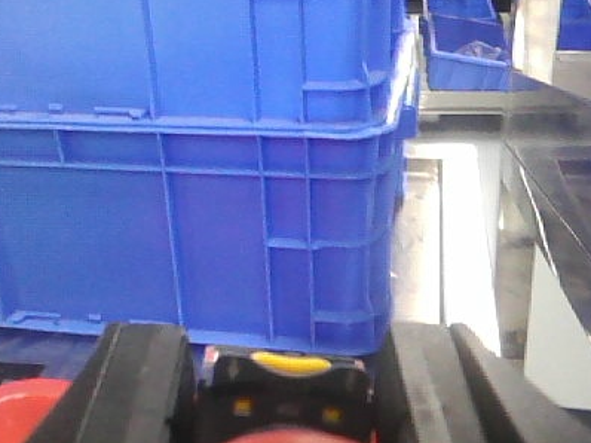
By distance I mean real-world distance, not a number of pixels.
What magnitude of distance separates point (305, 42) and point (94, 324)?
0.858 ft

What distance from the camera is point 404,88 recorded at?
0.472 metres

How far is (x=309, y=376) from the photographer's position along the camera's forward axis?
0.116m

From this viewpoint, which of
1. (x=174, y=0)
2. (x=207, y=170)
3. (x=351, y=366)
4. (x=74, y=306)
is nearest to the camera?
(x=351, y=366)

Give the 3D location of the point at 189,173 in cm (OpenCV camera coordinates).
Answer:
(-6.7, -3.0, 46.2)

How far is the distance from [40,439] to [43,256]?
455 millimetres

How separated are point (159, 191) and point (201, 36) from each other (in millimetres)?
107

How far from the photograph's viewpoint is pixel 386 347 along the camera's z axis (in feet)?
0.373

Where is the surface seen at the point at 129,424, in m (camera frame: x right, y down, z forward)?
(-0.021, 0.025, 0.093)

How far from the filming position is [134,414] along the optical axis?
0.311 ft

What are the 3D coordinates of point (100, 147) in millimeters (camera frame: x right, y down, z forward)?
(-125, -47, 468)

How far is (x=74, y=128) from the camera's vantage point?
45.9 centimetres

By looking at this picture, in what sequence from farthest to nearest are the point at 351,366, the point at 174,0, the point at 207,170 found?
the point at 207,170, the point at 174,0, the point at 351,366

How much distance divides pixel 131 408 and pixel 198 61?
0.360m

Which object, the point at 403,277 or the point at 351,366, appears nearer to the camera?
the point at 351,366

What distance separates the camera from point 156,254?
1.637ft

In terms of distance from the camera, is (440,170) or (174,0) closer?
(174,0)

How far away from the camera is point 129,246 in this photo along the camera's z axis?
1.640 ft

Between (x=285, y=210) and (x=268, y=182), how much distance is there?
0.022 meters

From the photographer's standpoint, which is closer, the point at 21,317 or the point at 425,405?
the point at 425,405

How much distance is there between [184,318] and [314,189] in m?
0.141

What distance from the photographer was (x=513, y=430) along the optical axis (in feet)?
0.284

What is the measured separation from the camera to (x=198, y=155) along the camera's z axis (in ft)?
1.500
